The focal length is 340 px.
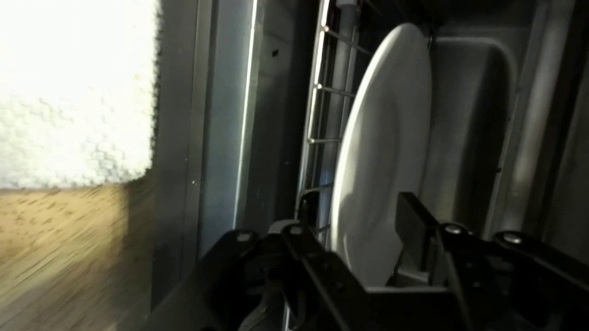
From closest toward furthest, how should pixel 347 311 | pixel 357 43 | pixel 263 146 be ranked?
pixel 347 311 < pixel 263 146 < pixel 357 43

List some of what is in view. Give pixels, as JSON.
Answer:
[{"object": "white round plate", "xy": [384, 133]}, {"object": "wire rack", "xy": [309, 133]}]

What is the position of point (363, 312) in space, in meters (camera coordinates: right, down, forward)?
(0.015, 0.033, 0.076)

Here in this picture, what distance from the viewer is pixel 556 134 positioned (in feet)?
0.620

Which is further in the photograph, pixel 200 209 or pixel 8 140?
pixel 200 209

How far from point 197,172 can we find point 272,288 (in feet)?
0.270

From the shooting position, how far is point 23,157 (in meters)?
0.117

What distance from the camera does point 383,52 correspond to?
17.9 cm

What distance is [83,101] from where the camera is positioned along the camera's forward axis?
4.92 inches

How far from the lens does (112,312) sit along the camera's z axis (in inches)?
7.01

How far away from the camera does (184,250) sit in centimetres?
18.4

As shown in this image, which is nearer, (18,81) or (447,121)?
(18,81)

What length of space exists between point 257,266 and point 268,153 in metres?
0.134

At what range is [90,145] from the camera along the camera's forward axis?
13.1cm

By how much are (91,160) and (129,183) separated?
0.130ft

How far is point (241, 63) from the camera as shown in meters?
0.172

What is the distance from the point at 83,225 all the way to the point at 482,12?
315mm

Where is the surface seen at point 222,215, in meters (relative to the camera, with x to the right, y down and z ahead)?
(-0.041, 0.026, 0.185)
